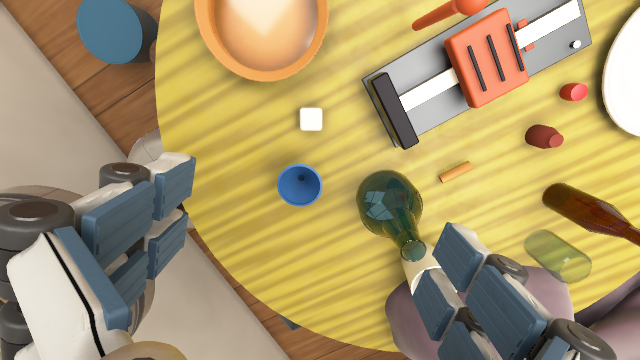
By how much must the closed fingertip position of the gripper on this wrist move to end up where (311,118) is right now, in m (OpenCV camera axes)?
(-0.012, -0.133, 0.373)

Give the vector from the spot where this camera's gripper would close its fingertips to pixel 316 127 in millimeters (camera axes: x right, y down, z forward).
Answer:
(-3, -119, 378)

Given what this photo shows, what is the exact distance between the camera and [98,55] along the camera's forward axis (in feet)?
3.484

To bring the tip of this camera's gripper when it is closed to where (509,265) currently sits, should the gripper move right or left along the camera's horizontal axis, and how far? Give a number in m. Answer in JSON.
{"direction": "right", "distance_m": 0.075}

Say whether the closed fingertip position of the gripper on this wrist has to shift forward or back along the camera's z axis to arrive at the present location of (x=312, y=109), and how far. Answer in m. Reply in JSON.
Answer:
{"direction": "forward", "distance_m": 0.369}

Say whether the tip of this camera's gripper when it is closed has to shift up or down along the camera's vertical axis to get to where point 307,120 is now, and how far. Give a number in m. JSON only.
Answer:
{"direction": "up", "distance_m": 0.130}

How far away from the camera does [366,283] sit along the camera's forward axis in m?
0.669

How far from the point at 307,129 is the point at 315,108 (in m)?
0.039

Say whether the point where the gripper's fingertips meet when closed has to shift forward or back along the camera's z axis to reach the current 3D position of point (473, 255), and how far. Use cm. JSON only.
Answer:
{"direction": "back", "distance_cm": 2.7}

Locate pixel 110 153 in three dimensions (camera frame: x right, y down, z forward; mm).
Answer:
(-893, -113, 1269)

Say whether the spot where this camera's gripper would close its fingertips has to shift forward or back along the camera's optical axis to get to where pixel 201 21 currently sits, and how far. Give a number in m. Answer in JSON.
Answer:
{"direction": "forward", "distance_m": 0.296}

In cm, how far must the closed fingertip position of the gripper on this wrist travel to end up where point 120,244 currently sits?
8.1

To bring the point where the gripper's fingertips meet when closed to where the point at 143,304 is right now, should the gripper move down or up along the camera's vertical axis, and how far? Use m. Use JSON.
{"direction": "down", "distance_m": 0.191}

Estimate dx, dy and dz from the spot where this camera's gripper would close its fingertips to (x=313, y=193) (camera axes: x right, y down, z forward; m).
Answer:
(-0.009, -0.002, 0.393)

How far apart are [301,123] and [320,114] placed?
0.121ft

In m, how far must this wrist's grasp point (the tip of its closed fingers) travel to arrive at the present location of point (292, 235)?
0.493

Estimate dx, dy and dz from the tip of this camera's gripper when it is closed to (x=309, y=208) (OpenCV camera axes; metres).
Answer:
(-0.018, 0.032, 0.461)

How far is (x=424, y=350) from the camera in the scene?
57.6 cm

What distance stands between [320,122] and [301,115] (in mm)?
35

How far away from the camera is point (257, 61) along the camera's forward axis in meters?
0.510
